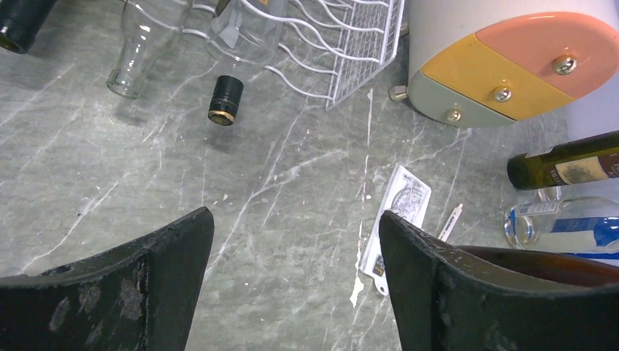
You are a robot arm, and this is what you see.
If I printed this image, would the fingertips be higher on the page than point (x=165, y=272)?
Yes.
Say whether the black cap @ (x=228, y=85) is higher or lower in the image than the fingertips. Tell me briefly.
In the image, the black cap @ (x=228, y=85) appears higher than the fingertips.
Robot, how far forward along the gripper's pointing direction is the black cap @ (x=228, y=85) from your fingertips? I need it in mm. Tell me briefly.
200 millimetres from the fingertips.
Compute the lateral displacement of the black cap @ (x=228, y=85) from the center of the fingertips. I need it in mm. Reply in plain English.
79 millimetres to the left to line up with the black cap @ (x=228, y=85).
